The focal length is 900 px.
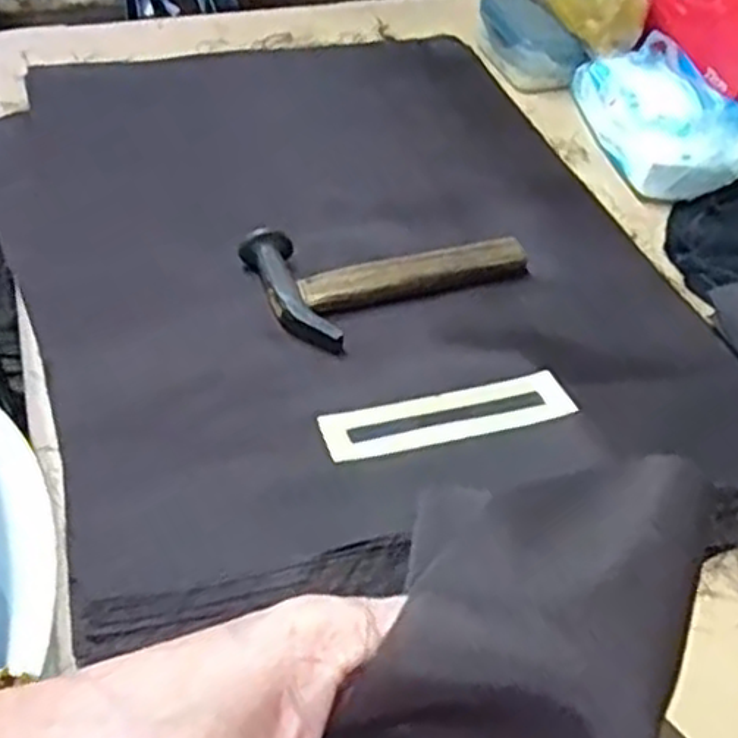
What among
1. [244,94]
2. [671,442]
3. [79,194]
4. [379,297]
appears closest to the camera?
[671,442]

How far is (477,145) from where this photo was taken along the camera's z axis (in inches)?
33.17

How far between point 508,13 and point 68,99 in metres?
0.475

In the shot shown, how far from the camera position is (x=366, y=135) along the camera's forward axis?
2.725 feet

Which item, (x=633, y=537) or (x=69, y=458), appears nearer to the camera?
(x=633, y=537)

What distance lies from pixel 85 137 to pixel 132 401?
361 millimetres

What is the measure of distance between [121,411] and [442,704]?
389mm

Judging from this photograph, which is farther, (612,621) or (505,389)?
(505,389)

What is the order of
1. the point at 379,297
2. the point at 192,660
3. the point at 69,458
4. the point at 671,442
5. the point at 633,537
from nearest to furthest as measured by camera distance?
the point at 192,660 < the point at 633,537 < the point at 69,458 < the point at 671,442 < the point at 379,297

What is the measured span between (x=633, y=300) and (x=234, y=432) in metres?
0.335

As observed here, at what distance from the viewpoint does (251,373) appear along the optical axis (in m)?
0.593

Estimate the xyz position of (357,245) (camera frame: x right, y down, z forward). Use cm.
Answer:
(-0.9, -9.7, 69.1)

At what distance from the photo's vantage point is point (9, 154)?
79.5 centimetres

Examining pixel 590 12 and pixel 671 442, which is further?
pixel 590 12

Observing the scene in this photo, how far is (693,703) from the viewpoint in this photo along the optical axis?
1.641ft

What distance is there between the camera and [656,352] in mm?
653

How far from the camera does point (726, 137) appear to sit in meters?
0.769

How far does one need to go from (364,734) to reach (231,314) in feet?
1.476

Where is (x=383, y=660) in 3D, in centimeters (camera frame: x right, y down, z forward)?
(0.3, 6.7, 21.8)

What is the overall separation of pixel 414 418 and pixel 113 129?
1.504 ft

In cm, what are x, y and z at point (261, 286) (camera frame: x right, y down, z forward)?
(-7.9, -6.1, 65.6)

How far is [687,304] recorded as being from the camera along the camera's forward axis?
0.706 m

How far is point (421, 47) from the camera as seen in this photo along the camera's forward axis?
0.969m
